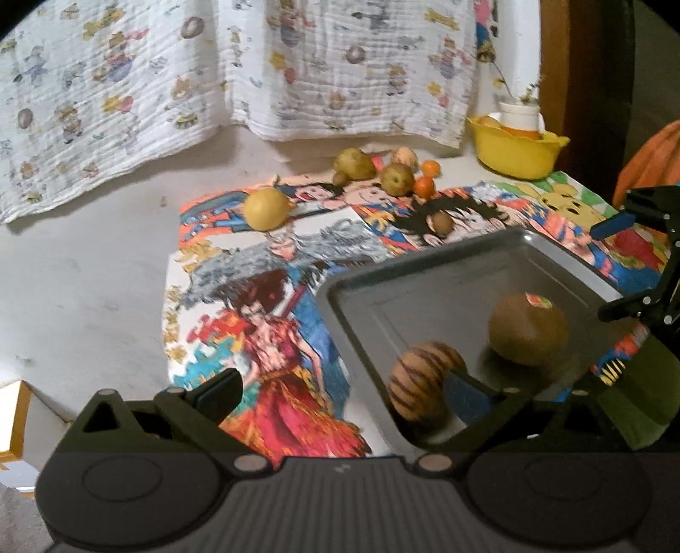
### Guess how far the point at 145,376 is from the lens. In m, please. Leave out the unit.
0.650

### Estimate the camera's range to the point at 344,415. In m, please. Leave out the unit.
0.208

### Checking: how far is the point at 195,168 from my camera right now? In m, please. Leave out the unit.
0.449

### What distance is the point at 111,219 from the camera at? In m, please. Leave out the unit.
0.426

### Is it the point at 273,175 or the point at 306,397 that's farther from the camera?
point at 273,175

